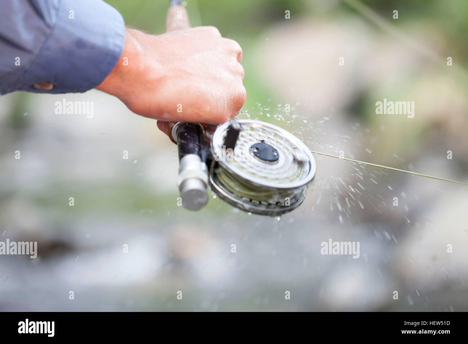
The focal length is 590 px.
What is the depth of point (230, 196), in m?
0.455
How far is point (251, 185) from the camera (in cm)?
44.4
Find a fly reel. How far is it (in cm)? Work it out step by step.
Location: (244, 167)
Edges: (180, 157), (313, 175)
Size in the image = sqrt((313 - 180)^2 + (175 - 157)^2) = 134 px
True size: about 10.5 cm
Depth = focal length * true size / size in the image = 590 * 10.5 / 134 = 46.2 cm
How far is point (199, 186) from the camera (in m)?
0.408
